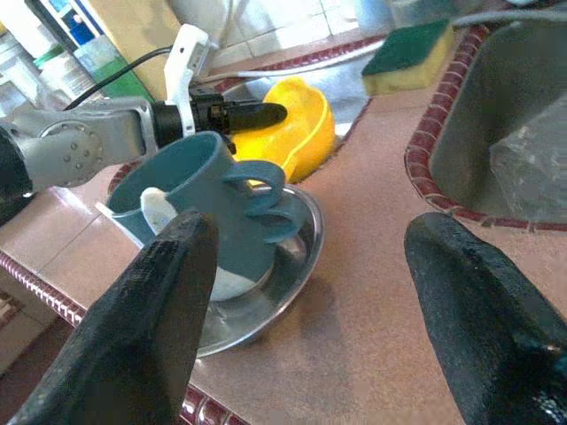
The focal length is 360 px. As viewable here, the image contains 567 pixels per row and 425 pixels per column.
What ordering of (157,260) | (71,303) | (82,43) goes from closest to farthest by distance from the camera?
(157,260)
(71,303)
(82,43)

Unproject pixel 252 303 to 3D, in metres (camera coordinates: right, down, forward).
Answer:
(-0.020, 0.061, 0.230)

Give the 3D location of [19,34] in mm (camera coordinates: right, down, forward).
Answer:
(-588, -391, 792)

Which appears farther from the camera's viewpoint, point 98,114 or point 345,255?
point 98,114

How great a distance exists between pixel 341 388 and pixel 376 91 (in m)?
0.300

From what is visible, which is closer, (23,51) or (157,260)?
(157,260)

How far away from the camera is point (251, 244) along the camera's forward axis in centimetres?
21.8

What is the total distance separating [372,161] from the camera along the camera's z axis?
0.292 metres

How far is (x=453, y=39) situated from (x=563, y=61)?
0.120 m

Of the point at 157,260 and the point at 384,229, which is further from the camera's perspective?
the point at 384,229

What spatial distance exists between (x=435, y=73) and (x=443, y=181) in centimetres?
12.7

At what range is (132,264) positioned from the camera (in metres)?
0.071

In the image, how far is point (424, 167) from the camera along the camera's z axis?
268 mm

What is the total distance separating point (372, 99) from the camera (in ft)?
1.220

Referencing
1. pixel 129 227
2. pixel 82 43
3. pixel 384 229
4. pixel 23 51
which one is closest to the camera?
pixel 129 227

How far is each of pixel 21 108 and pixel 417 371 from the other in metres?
1.028

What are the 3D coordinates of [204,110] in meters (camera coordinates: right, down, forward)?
(-0.078, -0.097, 0.348)

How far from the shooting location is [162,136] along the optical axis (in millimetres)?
338

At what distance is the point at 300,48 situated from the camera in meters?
0.636

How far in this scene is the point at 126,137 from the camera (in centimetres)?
31.7

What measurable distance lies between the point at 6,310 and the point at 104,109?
21.30 inches

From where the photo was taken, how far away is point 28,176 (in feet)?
0.858

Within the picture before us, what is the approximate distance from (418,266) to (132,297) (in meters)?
0.068
